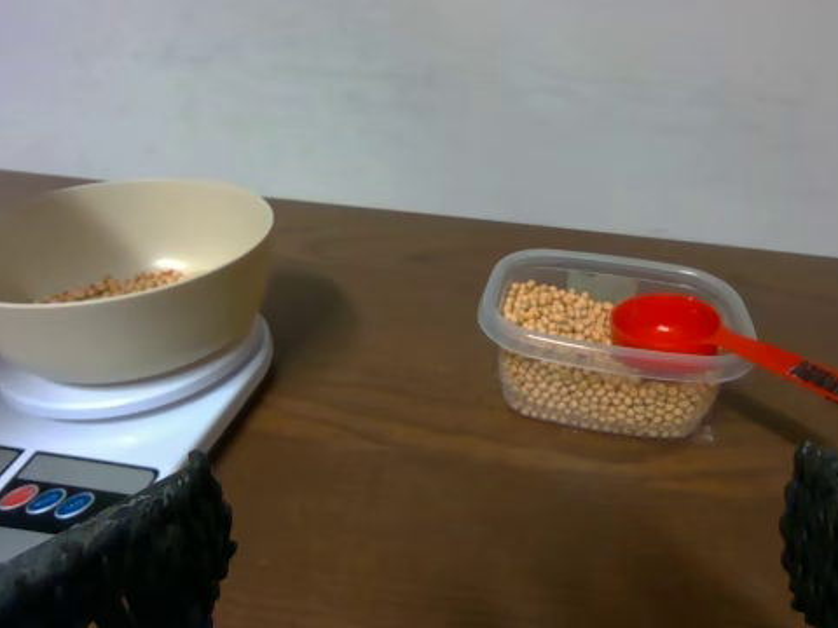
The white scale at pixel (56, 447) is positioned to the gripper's left.
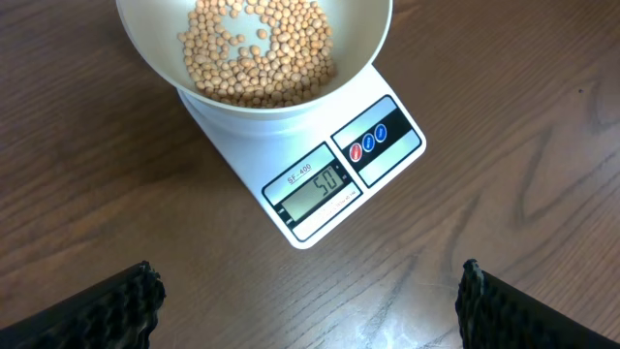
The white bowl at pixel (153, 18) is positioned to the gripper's left.
